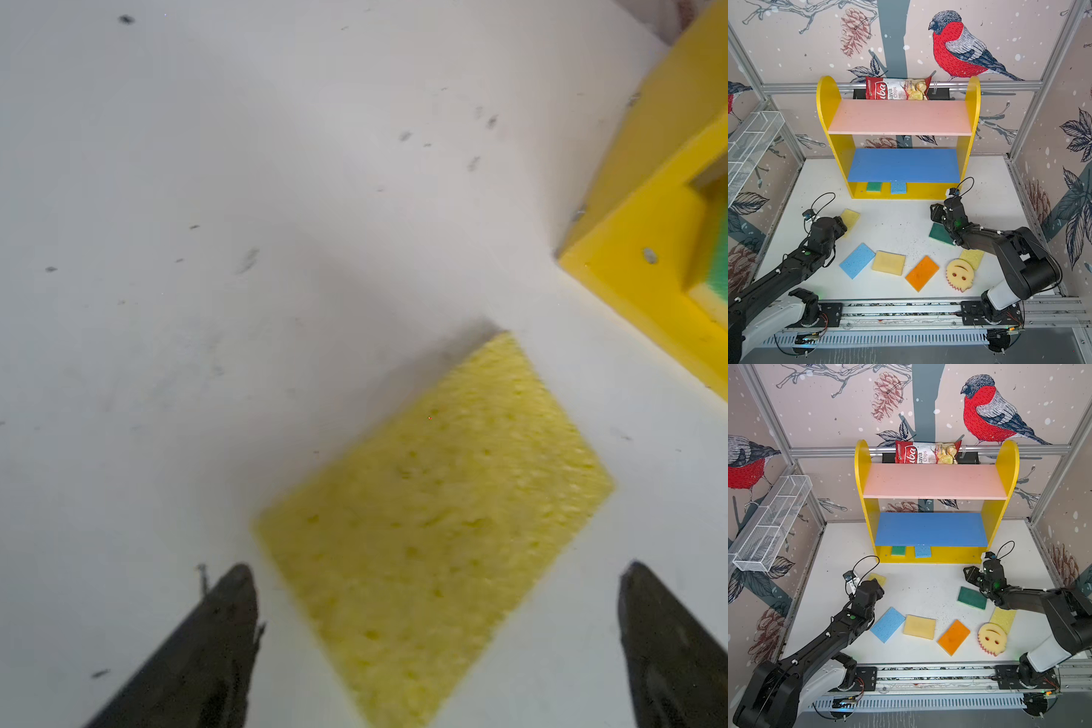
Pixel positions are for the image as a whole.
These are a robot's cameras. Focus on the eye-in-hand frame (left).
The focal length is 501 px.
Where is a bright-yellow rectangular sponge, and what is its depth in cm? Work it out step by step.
Location: (438, 521)
Endpoints: (320, 642), (585, 441)
Apparent size = √((585 − 320)² + (642 − 441)²) = 333 px
Real size ≈ 11.9 cm
Depth = focal length × real size ÷ apparent size = 501 × 11.9 ÷ 333 = 17.9 cm
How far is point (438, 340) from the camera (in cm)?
22.0
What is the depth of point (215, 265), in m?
0.20
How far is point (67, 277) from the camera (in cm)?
17.3
